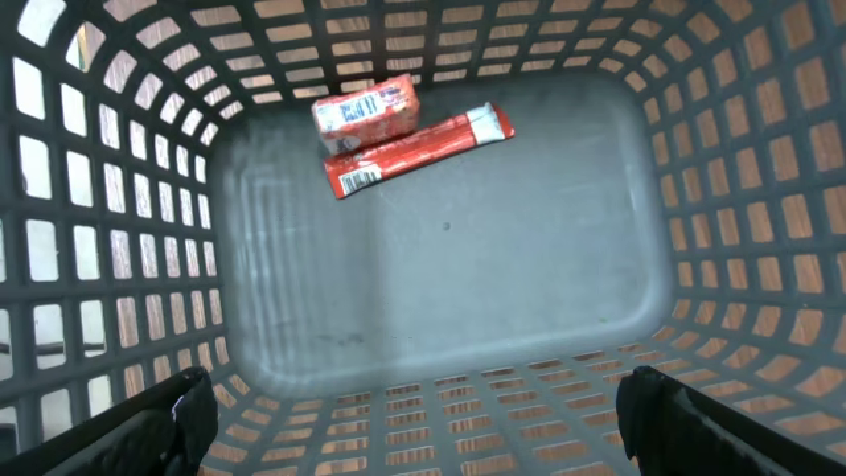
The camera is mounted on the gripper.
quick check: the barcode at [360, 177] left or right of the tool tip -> Left!
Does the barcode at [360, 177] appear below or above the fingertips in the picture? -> Above
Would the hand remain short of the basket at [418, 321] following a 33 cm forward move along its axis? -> no
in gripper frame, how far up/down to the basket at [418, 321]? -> Down by 13.8 cm
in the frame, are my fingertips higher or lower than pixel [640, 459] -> Higher
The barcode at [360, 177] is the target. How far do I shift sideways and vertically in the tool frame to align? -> Left by 5.0 cm / down by 3.4 cm
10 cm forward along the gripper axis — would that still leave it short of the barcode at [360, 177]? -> yes
